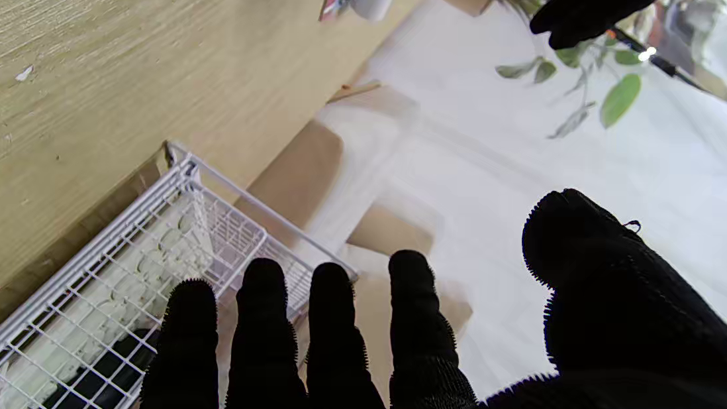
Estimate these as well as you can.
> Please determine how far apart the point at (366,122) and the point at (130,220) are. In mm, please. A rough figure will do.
453mm
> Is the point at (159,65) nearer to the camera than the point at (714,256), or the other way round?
the point at (159,65)
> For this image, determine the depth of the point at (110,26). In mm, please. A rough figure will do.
163mm
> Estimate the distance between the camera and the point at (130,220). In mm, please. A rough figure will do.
240mm
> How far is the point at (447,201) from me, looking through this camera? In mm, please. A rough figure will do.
616mm
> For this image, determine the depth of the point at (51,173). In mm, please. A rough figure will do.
185mm
